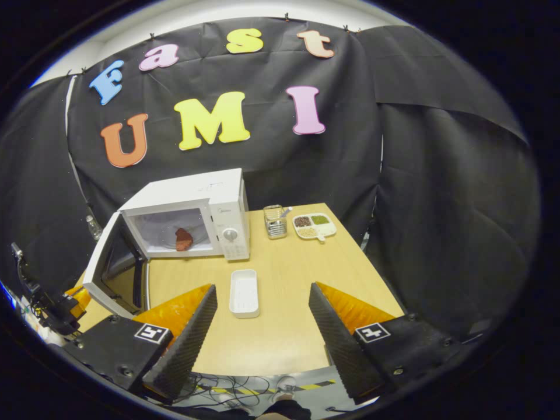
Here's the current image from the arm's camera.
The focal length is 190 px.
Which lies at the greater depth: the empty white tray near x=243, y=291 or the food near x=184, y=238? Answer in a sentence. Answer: Of the empty white tray near x=243, y=291 and the food near x=184, y=238, the one with the larger depth is the food.
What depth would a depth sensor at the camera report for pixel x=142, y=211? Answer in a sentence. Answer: Judging by eye, pixel x=142, y=211 is 459 millimeters from the camera.
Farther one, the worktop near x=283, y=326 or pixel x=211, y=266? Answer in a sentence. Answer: Of the worktop near x=283, y=326 and pixel x=211, y=266, the one sitting further away is pixel x=211, y=266.
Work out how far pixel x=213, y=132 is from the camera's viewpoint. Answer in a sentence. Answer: Measured from the camera, pixel x=213, y=132 is 823 millimeters away.
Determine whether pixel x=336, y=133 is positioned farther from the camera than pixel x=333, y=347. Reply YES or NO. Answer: YES
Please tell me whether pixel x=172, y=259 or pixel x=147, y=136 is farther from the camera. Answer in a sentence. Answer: Comparing how far pixel x=172, y=259 and pixel x=147, y=136 are from the camera, the farther is pixel x=147, y=136.
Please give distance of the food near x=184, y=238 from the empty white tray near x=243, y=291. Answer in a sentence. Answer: Measured point to point, the food near x=184, y=238 and the empty white tray near x=243, y=291 are 325 millimeters apart.
